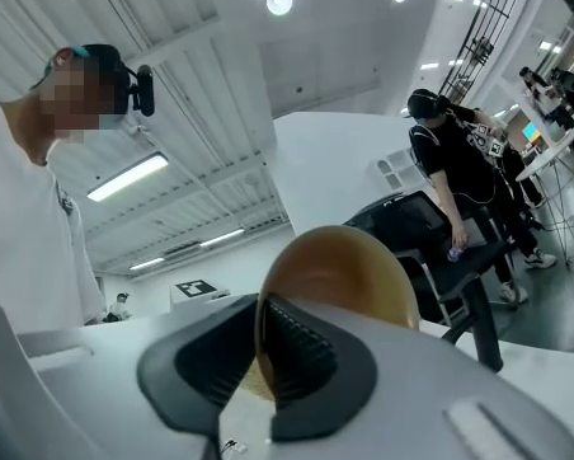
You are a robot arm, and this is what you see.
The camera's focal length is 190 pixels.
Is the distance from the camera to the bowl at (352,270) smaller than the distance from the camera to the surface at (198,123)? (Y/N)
Y

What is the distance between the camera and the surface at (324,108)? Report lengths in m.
~5.821 m

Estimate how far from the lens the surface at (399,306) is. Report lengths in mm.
~143 mm

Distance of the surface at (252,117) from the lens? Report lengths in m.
~1.790 m

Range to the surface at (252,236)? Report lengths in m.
~5.072 m

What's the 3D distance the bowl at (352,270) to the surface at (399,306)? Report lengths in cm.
~4.9 cm

